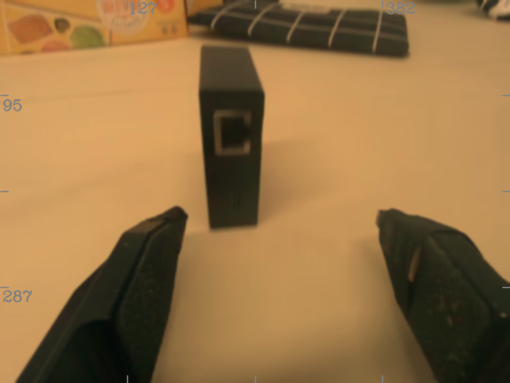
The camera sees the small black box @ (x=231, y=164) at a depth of 0.101 metres.
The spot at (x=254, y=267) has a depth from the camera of 0.105 metres.
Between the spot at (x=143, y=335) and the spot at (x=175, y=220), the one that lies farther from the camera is the spot at (x=175, y=220).
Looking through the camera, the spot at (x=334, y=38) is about 0.276 metres away.
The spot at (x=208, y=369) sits 0.080 metres from the camera.
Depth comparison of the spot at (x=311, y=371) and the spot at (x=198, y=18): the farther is the spot at (x=198, y=18).
